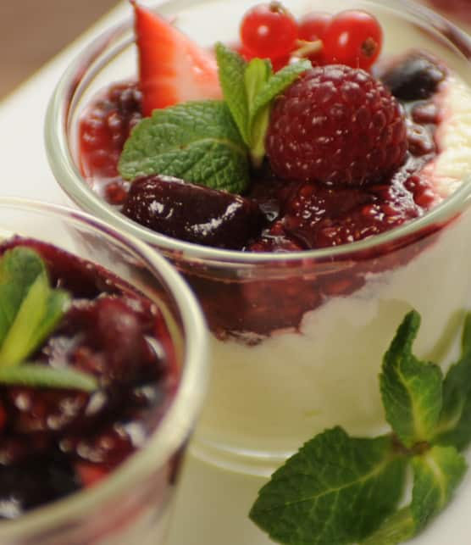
What depth would a depth sensor at the camera report for the mint leaf located at column 410, row 387? -> Approximately 0.171 m.
Please report the distance between the lens and the fresh mint garnish located at column 212, row 128. -> Approximately 0.183 m.
Depth of the raspberry located at column 336, row 129 from the viewer? -> Approximately 0.172 m.
The dark cherry located at column 192, row 213 or the red currant located at column 353, row 39: which one is nearer the camera? -> The dark cherry.
